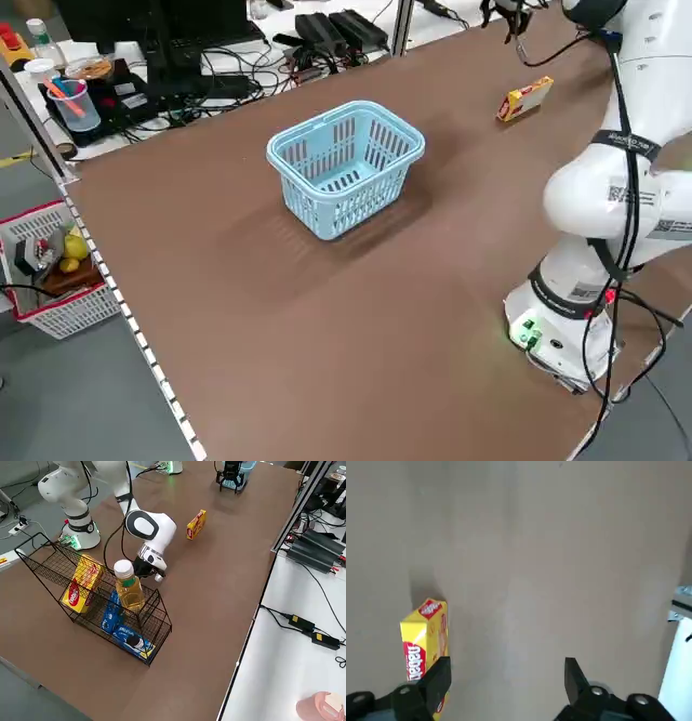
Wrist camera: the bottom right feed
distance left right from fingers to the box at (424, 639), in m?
left 0.126
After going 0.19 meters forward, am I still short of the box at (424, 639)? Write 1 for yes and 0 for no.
0
